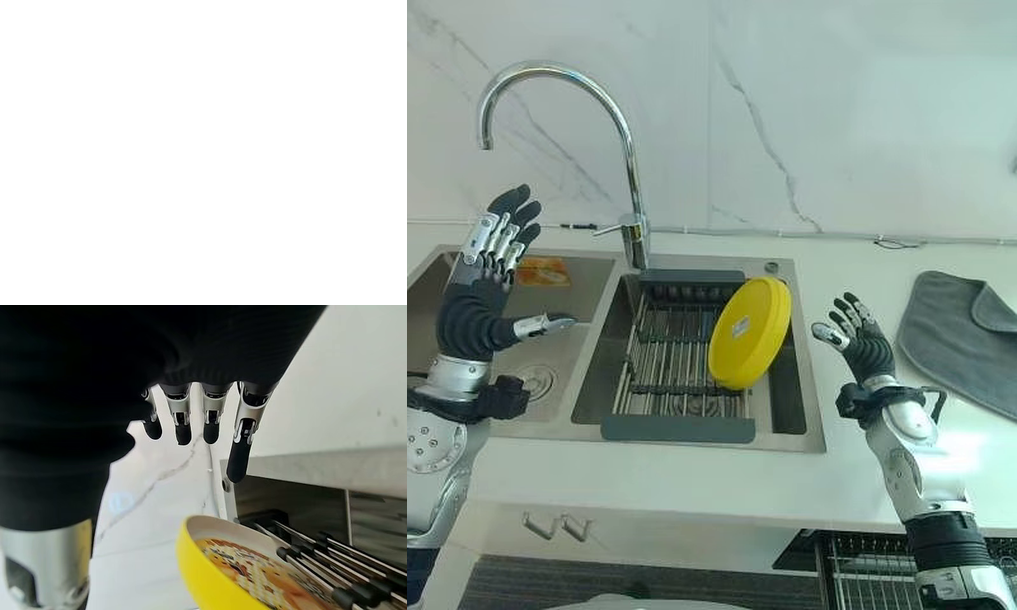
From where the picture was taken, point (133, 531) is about 44.6 cm away.
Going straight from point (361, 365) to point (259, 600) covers 14.3 cm.
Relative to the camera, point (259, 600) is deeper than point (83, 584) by 5.2 cm.
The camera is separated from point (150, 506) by 44.9 cm.
